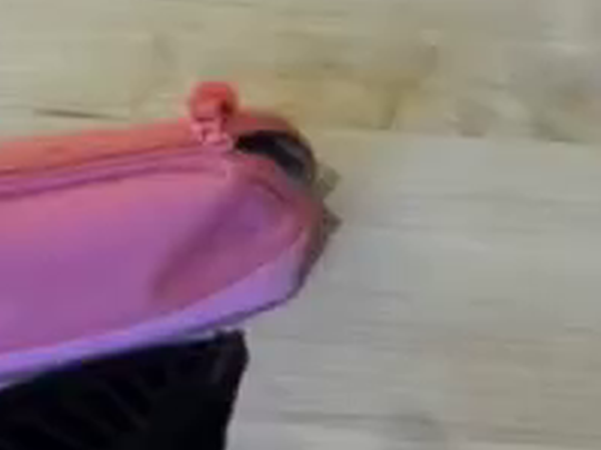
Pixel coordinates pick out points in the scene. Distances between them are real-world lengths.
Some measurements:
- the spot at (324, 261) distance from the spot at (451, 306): 6.0 cm
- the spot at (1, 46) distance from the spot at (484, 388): 28.5 cm
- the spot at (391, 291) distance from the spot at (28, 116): 19.3 cm
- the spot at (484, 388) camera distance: 45.6 cm
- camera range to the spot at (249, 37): 53.7 cm
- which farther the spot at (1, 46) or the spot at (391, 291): The spot at (1, 46)
